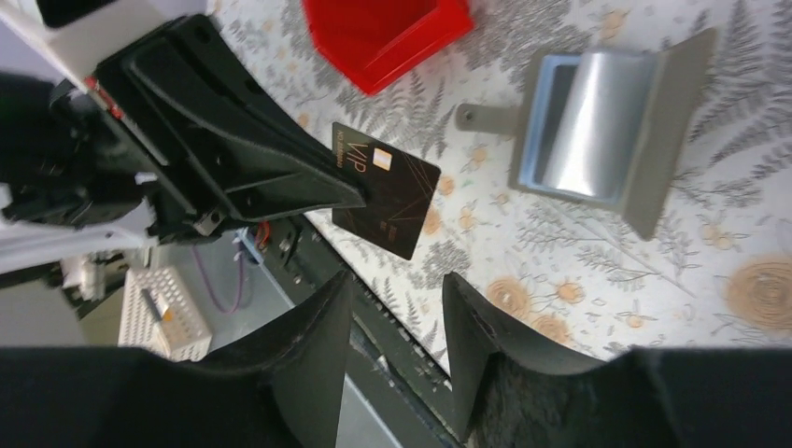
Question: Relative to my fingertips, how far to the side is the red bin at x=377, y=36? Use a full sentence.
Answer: The TCP must translate sideways to align with the red bin at x=377, y=36, by 2.0 centimeters to the left.

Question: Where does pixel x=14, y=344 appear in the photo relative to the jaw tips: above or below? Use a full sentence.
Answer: Pixel x=14, y=344 appears below the jaw tips in the photo.

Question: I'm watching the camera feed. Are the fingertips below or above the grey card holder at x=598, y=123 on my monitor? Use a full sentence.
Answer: The fingertips appear below the grey card holder at x=598, y=123 in the photo.

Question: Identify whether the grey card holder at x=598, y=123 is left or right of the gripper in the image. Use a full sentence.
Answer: The grey card holder at x=598, y=123 lies to the gripper's right.

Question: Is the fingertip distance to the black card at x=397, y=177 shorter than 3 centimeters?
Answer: nope

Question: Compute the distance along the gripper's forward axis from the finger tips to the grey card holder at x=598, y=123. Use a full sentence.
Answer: In the pointing direction, the distance still to close between the jaws and the grey card holder at x=598, y=123 is 13.8 centimeters.

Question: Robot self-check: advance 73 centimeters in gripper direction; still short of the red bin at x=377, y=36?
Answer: nope

